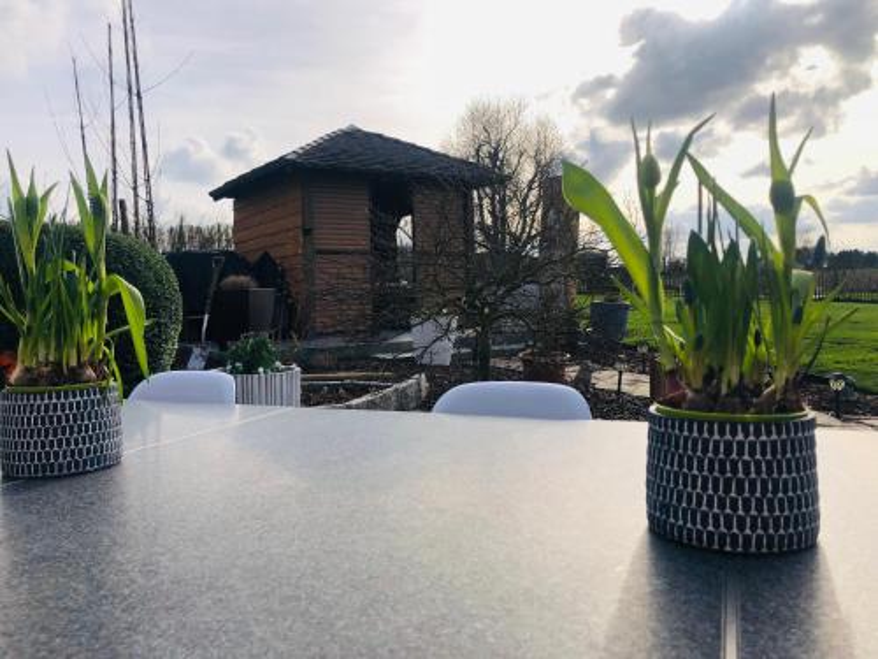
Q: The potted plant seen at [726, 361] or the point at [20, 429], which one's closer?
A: That would be the potted plant seen at [726, 361].
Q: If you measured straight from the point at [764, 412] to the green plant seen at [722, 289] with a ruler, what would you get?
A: Roughly 105 mm.
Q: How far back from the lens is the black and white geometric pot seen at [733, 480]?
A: I'd estimate 918 mm.
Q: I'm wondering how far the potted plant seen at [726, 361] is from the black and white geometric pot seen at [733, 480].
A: That's roughly 97 mm.
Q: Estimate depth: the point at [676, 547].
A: The depth is 930 mm.
